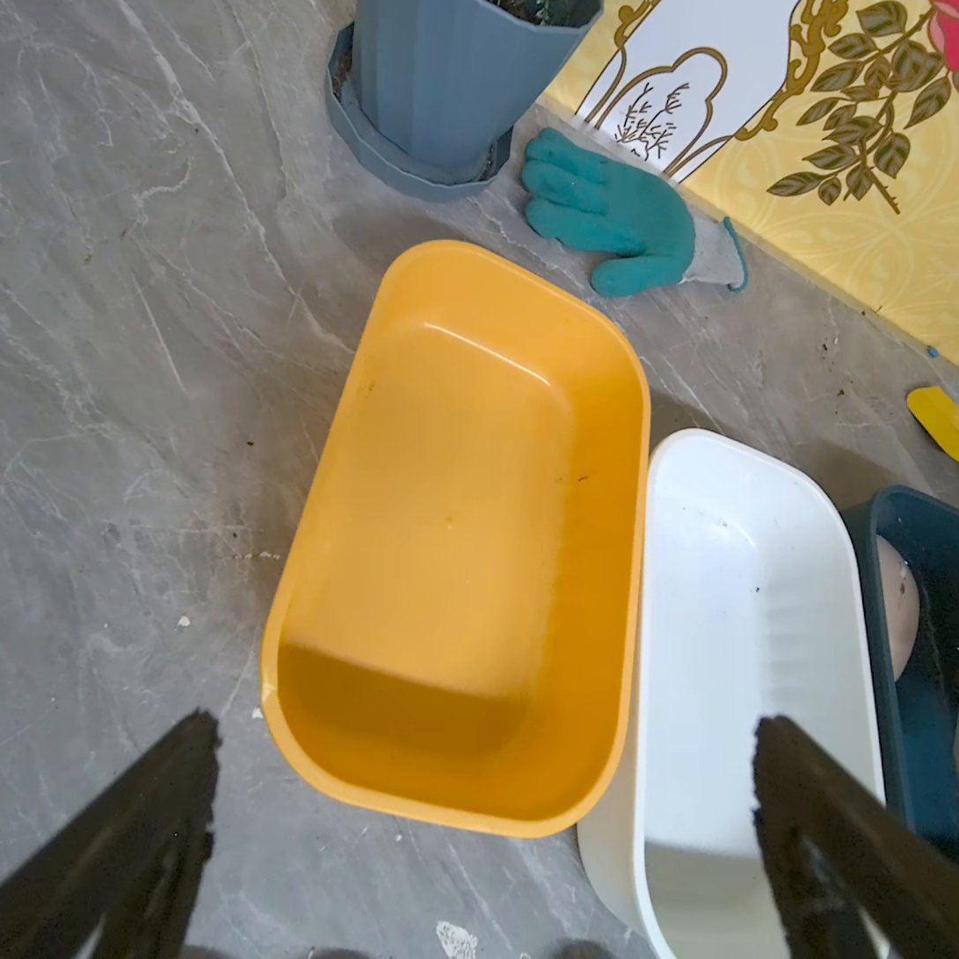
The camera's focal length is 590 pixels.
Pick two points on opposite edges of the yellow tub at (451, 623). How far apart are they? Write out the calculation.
Physical size ≈ 24.7 cm
Edges: (405, 814), (563, 292)
Size in pixels = √((563 − 405)² + (814 − 292)²) = 545 px
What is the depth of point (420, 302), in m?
0.339
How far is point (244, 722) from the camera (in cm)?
25.7
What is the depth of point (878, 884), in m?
0.064
